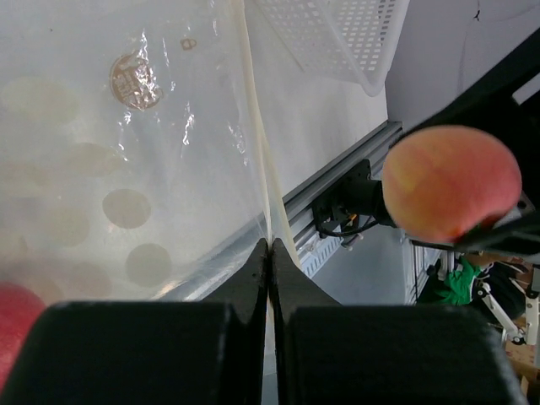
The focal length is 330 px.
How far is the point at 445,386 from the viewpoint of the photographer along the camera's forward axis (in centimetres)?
3.0

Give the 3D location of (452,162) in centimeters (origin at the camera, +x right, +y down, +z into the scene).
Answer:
(10.0, -2.4, 18.3)

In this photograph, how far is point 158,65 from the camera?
0.299 m

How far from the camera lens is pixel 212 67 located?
34.3 centimetres

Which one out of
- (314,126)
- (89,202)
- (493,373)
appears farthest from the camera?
(314,126)

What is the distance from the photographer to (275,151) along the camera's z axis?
1.439ft

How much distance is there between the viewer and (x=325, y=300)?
0.084 metres

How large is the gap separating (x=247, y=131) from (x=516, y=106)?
260 millimetres

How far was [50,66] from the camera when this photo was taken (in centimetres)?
23.5

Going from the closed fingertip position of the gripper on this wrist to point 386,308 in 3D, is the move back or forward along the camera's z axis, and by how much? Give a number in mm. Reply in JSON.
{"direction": "back", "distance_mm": 115}

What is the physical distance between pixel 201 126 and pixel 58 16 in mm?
144

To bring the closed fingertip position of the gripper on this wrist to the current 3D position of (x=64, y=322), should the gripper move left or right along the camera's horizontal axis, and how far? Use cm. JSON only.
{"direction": "left", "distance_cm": 2.0}

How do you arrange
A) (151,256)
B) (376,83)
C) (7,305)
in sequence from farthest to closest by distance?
1. (376,83)
2. (151,256)
3. (7,305)

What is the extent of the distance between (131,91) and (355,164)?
437 mm

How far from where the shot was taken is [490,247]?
0.211 meters

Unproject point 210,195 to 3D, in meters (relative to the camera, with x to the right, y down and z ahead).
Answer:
(-0.068, -0.011, 0.362)

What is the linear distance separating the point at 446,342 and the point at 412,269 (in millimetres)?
1047

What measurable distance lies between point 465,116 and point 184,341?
25.5 centimetres

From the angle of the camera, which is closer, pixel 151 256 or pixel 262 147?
pixel 151 256

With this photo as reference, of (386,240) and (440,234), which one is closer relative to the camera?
(440,234)

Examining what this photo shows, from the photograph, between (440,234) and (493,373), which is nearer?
(493,373)

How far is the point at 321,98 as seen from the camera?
508 millimetres

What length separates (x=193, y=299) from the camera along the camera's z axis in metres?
0.359

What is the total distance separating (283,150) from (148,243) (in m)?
0.223

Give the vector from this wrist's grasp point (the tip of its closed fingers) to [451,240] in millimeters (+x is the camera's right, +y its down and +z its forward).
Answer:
(107, 3, 44)

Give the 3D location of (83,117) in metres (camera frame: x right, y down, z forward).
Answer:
(-0.148, -0.069, 0.256)

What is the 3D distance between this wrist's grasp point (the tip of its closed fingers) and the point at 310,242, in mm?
379
